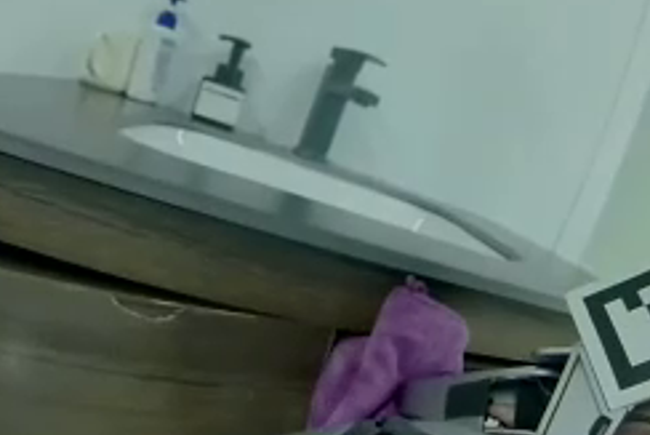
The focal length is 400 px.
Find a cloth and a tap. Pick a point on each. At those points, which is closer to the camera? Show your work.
Cloth: at (390, 356), depth ≈ 23.6 cm
Tap: at (339, 100), depth ≈ 61.0 cm
Comparison: 23.6 < 61.0
Closer: cloth
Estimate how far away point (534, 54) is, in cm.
75.7
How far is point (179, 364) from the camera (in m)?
0.25
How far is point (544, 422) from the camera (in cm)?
16.9
